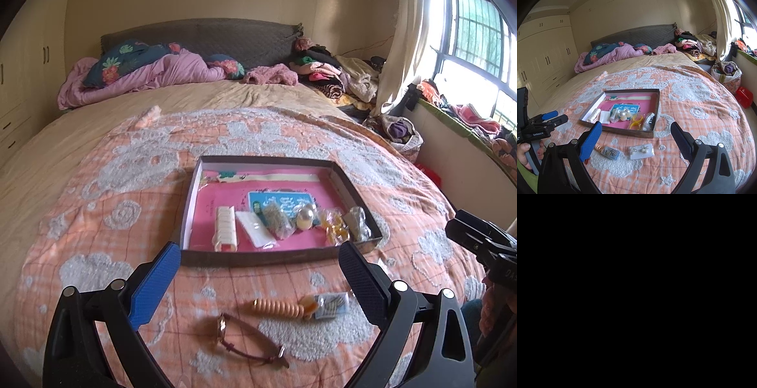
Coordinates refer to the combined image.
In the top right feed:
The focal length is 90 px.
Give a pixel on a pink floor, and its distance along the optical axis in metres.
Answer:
(648, 104), 0.381 metres

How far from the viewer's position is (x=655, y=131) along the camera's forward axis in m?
0.270

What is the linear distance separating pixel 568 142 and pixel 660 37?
213.2 centimetres

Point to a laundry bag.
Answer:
(727, 74)

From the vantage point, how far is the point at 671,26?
144.5 centimetres

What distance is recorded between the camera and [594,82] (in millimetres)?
718

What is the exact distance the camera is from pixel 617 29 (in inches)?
70.86

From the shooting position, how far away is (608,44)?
4.993 ft

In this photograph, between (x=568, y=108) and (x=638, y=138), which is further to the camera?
(x=568, y=108)

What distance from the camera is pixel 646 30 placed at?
5.252ft

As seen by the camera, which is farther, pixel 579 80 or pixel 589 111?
pixel 579 80

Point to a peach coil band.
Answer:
(598, 147)

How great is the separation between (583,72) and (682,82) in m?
1.618

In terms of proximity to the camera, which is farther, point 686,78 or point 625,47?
point 625,47

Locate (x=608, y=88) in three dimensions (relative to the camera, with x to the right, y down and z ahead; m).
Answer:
(-0.172, -0.061, 0.562)

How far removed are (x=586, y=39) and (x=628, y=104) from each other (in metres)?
2.778

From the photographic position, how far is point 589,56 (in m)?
1.326

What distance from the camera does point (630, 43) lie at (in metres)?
1.774

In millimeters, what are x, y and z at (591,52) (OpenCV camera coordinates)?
(-780, -806, 1332)

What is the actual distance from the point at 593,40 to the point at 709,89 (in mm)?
2782
